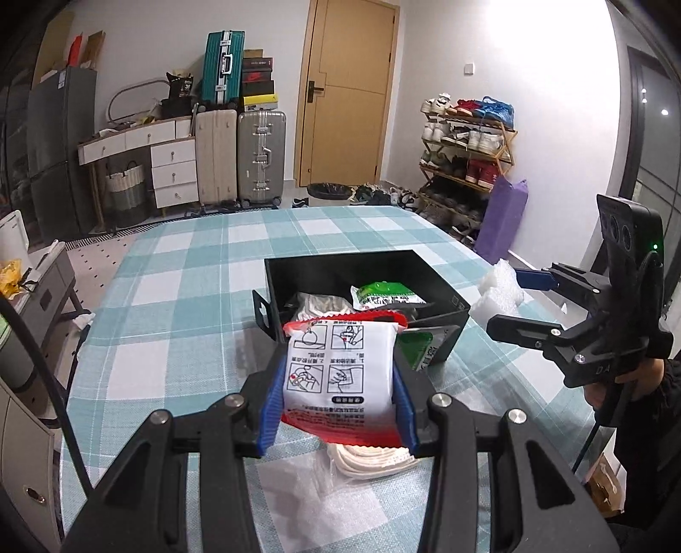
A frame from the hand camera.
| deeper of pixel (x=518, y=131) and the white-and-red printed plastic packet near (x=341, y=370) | pixel (x=518, y=131) |
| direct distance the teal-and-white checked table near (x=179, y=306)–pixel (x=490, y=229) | 151.7 cm |
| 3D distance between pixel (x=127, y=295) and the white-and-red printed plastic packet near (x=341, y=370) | 35.2 cm |
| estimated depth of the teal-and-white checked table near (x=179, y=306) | 28.1 cm |
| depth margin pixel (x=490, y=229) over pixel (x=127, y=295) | 102.2 cm |
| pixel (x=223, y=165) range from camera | 158.2 cm |
